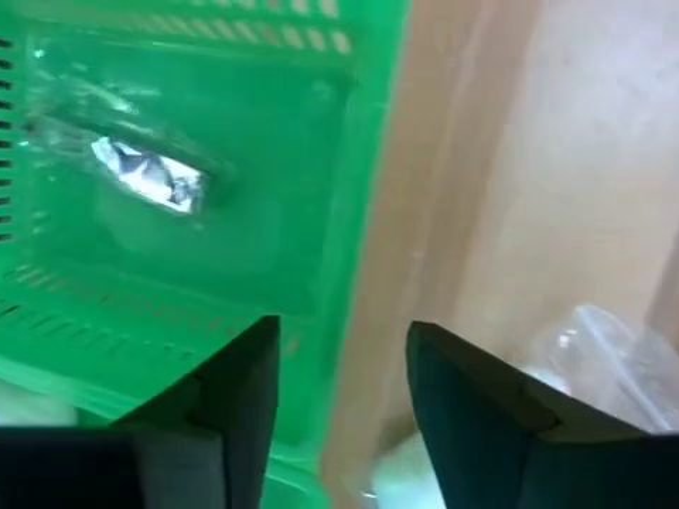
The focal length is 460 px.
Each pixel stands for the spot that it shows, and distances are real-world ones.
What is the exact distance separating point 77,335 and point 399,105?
12.2 centimetres

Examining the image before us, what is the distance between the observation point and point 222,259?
0.163 m

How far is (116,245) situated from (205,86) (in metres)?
0.069

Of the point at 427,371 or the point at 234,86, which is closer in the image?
the point at 427,371

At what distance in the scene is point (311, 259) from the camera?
156mm

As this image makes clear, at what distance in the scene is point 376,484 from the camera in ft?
0.538

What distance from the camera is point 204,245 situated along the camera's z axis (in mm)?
164

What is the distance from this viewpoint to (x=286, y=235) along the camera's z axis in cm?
15.7

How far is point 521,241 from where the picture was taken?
147 millimetres

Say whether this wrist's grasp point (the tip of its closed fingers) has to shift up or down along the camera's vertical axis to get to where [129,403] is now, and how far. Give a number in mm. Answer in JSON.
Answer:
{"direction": "down", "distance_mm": 19}

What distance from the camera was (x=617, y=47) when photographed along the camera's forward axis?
0.132 meters

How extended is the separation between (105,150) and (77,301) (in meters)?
0.055

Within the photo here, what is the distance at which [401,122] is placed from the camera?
0.477 ft

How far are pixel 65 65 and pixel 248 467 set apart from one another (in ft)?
0.522

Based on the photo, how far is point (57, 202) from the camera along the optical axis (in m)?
0.170

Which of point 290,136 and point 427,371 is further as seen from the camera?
point 290,136

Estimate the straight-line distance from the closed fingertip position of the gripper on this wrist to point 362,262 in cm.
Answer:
5.0

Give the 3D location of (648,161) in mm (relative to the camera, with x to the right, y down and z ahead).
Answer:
(87, -26, 137)

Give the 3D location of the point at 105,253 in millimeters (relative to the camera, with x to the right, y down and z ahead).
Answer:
(-91, 0, 170)

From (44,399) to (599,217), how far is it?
0.579 ft

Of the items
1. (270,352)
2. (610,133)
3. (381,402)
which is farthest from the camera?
(381,402)

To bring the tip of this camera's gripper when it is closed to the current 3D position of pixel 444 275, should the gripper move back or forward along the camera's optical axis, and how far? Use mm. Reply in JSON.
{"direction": "forward", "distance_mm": 44}

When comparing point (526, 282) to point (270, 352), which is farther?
point (526, 282)

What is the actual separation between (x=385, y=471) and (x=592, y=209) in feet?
0.357

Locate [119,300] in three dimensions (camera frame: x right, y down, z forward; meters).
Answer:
(-0.079, 0.016, 0.157)

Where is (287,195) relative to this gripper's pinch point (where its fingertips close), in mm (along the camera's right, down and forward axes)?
(-19, -39, 44)

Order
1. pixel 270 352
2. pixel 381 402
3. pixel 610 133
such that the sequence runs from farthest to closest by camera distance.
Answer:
1. pixel 381 402
2. pixel 610 133
3. pixel 270 352
